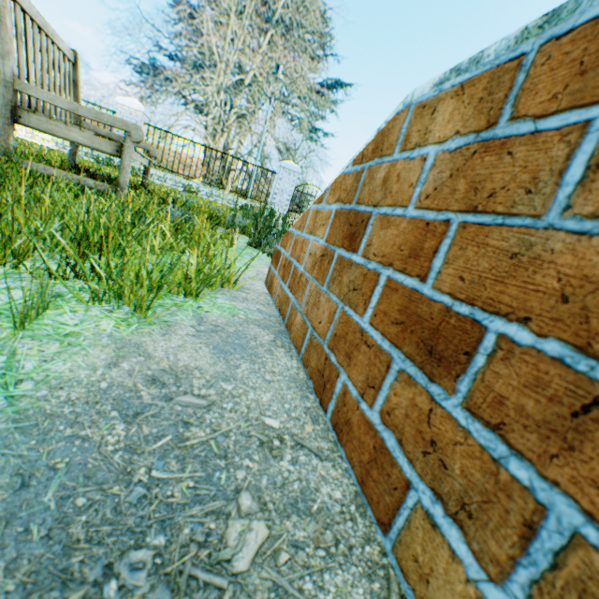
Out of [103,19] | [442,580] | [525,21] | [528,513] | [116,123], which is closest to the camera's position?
[528,513]

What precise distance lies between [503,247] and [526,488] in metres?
0.26

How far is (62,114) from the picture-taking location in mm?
3180

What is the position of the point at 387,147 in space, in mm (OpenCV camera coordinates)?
(207, -357, 702)

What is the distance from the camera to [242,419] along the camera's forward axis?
608 millimetres

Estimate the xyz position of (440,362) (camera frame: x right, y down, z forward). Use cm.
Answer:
(19, 9, 41)

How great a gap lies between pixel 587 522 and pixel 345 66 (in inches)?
2778

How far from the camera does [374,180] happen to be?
0.73 metres

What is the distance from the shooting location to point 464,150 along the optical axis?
463mm

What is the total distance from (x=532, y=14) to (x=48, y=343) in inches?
2945

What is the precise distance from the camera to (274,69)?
54531mm

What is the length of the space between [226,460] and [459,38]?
7304 centimetres

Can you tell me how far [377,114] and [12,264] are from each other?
2791 inches

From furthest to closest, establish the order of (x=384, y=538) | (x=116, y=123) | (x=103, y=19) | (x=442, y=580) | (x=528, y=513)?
1. (x=103, y=19)
2. (x=116, y=123)
3. (x=384, y=538)
4. (x=442, y=580)
5. (x=528, y=513)

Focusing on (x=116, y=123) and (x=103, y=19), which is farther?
(x=103, y=19)

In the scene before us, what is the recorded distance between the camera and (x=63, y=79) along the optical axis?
10.3ft

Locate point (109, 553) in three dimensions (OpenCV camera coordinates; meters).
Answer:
(-0.21, 0.28, 0.33)

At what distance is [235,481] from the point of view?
18.4 inches

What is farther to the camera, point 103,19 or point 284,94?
point 284,94

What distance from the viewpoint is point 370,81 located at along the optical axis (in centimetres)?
5678

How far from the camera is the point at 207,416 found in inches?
23.0

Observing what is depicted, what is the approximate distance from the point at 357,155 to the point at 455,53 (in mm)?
72262

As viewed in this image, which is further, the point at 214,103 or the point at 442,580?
the point at 214,103
